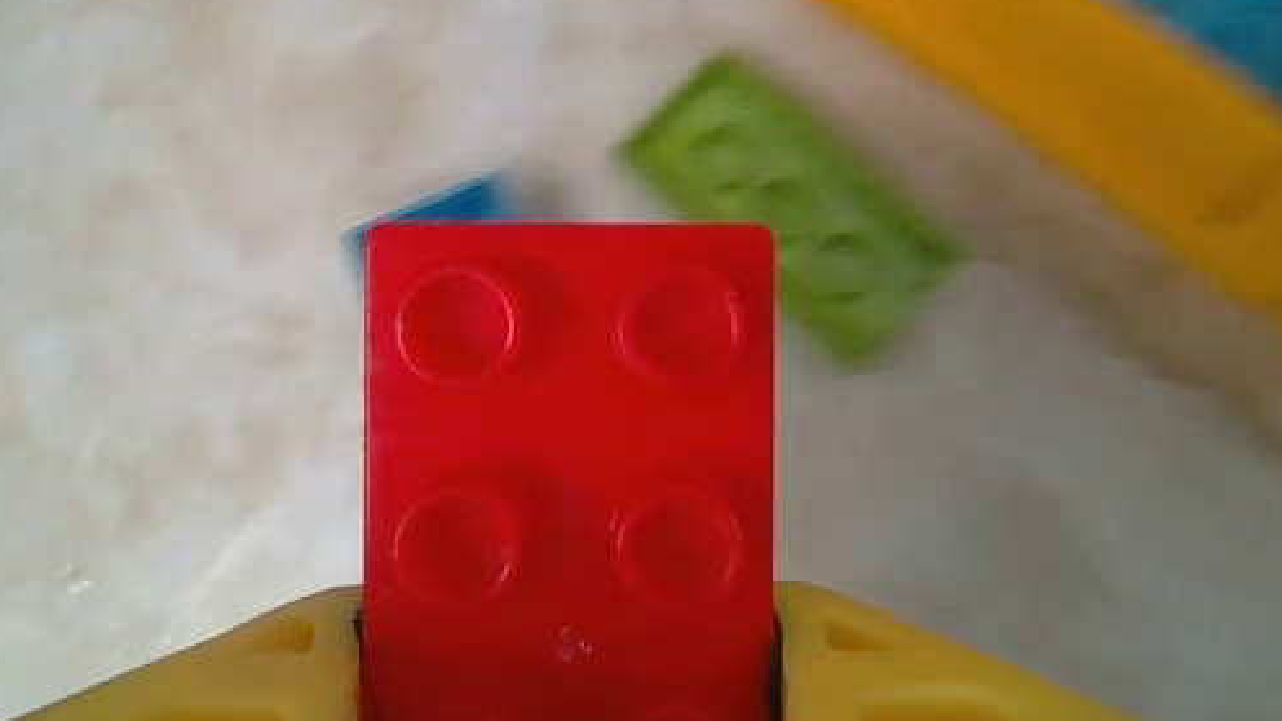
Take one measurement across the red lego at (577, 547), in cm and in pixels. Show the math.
Real size ≈ 3.1 cm
Edges: (365, 547), (771, 547)
Size in pixels = 771 - 365 = 406 px
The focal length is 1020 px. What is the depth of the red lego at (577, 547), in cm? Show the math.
Distance from the camera = focal length * real size / size in pixels = 1020 * 3.1 / 406 = 7.8 cm
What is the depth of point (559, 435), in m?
0.078
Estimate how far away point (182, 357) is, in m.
0.221
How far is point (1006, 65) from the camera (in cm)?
17.2
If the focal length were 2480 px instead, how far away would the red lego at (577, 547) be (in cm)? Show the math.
Distance from the camera = focal length * real size / size in pixels = 2480 * 3.1 / 406 = 18.9 cm
